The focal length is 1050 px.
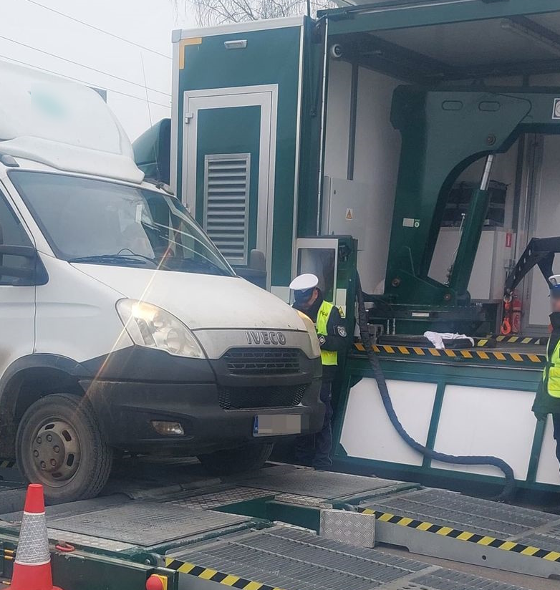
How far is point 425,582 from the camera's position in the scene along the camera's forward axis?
532 centimetres

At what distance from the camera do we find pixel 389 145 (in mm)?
10375

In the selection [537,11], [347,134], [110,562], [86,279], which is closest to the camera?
[110,562]

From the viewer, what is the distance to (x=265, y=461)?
25.6 feet

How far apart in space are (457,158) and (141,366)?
4.68 m

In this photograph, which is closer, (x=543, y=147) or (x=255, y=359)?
(x=255, y=359)

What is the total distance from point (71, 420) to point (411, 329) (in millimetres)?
4358

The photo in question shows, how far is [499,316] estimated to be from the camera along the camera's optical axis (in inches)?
436

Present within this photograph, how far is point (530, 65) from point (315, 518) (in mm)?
6335

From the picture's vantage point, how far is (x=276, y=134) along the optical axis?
9208 millimetres

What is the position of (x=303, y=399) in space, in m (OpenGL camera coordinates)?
(0.16, -0.70, -7.05)

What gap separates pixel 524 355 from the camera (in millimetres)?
7950

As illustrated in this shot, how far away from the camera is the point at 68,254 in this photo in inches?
265

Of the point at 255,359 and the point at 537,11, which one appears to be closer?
the point at 255,359

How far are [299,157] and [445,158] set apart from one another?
164 centimetres

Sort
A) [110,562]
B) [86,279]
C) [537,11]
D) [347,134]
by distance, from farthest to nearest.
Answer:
[347,134], [537,11], [86,279], [110,562]

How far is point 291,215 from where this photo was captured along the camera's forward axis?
915cm

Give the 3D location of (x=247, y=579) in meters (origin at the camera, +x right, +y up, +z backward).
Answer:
(-0.16, -1.37, -5.05)

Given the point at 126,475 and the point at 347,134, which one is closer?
the point at 126,475

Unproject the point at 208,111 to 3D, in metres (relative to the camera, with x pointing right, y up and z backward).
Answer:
(-0.67, 1.70, -9.72)

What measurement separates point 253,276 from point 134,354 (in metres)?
2.03

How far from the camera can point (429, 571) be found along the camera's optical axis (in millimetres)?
5485

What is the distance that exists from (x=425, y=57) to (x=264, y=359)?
5131mm
